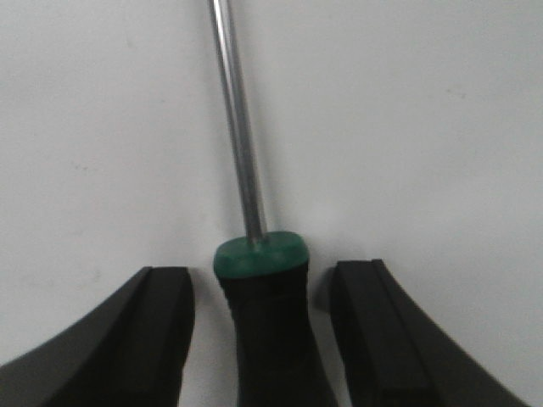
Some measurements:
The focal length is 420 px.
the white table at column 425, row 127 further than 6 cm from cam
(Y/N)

Y.

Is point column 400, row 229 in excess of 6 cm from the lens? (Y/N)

Y.

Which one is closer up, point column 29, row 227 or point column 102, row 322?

Point column 102, row 322.

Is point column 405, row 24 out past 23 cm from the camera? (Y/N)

N.

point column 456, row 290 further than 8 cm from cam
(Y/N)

Y.

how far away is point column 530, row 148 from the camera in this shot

About 12.8 cm.

